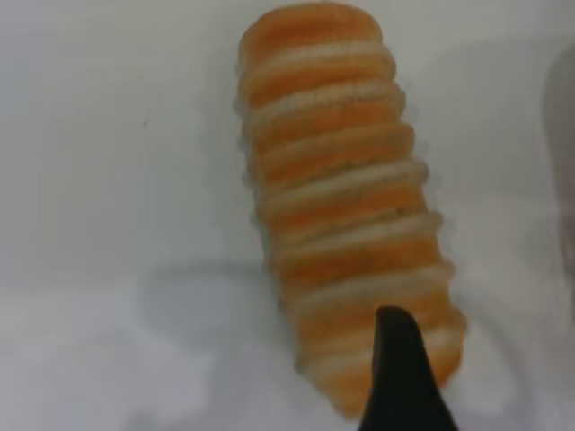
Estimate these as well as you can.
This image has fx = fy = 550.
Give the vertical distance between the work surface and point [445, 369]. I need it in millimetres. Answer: 37 mm
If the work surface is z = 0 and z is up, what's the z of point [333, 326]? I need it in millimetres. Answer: 37 mm
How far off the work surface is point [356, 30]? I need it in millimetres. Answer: 31 mm
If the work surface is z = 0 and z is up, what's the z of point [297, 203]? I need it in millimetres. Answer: 35 mm
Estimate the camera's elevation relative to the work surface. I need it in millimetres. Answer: 220 mm
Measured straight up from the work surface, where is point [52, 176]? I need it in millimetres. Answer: 0 mm
